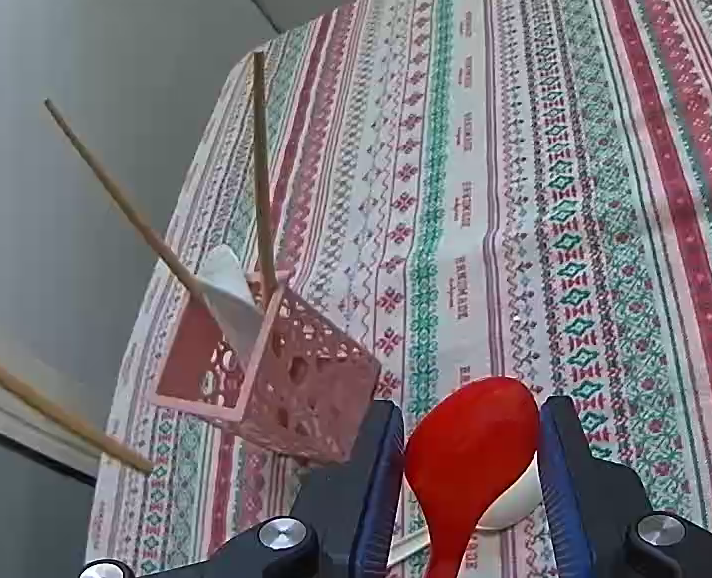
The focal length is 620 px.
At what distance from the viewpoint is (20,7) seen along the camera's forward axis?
0.66 meters

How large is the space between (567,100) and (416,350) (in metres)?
0.21

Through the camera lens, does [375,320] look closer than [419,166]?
Yes

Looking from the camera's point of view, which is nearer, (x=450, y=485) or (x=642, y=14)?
(x=450, y=485)

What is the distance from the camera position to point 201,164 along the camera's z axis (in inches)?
25.09

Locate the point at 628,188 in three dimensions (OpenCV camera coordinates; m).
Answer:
(0.159, -0.059, 0.332)

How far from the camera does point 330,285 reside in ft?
1.40

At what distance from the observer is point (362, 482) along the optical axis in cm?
9.6

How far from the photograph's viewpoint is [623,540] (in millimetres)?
75

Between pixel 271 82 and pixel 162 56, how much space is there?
352mm

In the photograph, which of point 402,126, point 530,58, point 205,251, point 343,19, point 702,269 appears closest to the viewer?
point 702,269

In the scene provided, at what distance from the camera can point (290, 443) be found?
317 millimetres

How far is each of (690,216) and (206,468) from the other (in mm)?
349

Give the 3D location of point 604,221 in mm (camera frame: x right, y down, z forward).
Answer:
(139, -38, 325)

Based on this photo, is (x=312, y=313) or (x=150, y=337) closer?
(x=312, y=313)

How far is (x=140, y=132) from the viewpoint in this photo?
83.3cm

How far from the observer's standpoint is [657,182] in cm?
32.4

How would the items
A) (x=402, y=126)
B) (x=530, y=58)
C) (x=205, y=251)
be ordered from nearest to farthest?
(x=530, y=58), (x=402, y=126), (x=205, y=251)

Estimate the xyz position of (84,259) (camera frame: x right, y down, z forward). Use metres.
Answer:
(-0.344, -0.033, 0.720)

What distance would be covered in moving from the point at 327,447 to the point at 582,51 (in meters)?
0.34

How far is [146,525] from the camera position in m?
0.41

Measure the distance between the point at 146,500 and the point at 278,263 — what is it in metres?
0.21

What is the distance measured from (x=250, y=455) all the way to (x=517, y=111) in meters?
0.30
